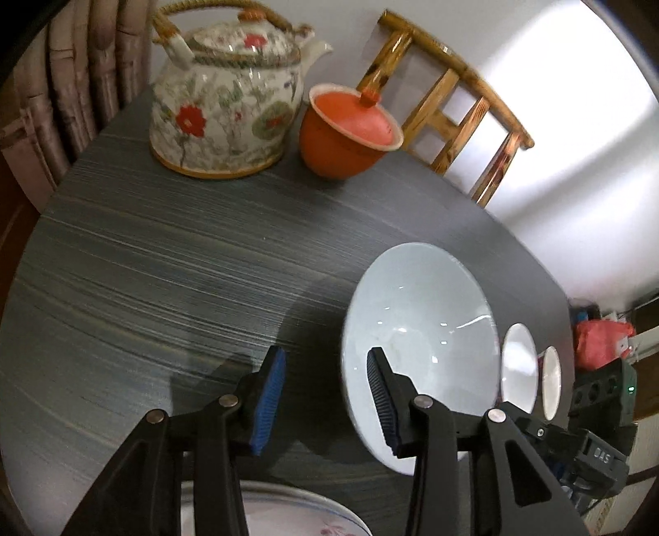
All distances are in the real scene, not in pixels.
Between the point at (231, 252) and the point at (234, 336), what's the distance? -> Roughly 59 mm
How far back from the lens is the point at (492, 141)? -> Roughly 409 mm
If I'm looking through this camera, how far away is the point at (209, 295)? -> Roughly 152 mm
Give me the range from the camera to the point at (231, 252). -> Roughly 167 mm
